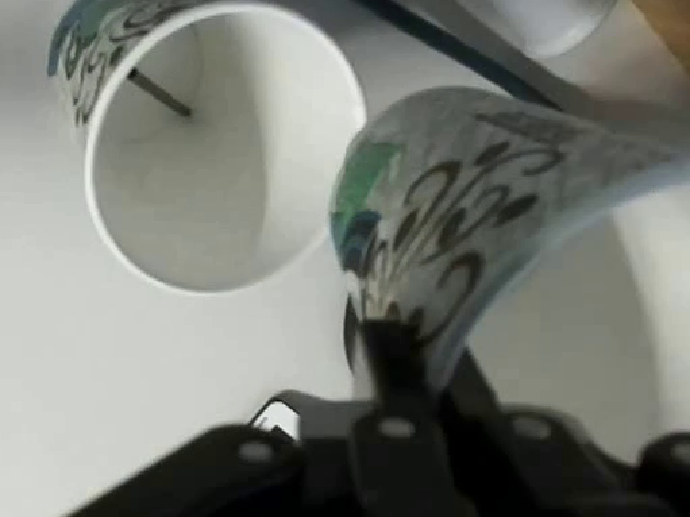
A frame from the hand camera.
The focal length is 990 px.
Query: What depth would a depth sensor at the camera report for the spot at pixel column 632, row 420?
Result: 22.6 cm
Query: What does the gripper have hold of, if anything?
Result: A patterned paper cup
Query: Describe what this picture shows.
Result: A dark gripper holds a cup with a swirling dark pattern and green and blue patches above a pale surface, with another open cup that is white inside beside it.
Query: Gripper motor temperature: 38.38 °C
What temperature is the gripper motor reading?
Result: 38.38 °C
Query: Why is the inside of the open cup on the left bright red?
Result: It isn't red; the inside of that cup is white.
